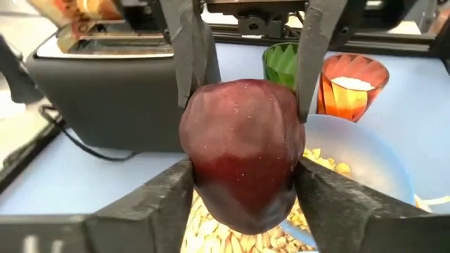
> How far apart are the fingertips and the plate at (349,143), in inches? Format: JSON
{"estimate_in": 9.9}
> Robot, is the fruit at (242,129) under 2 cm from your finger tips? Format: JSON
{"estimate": false}
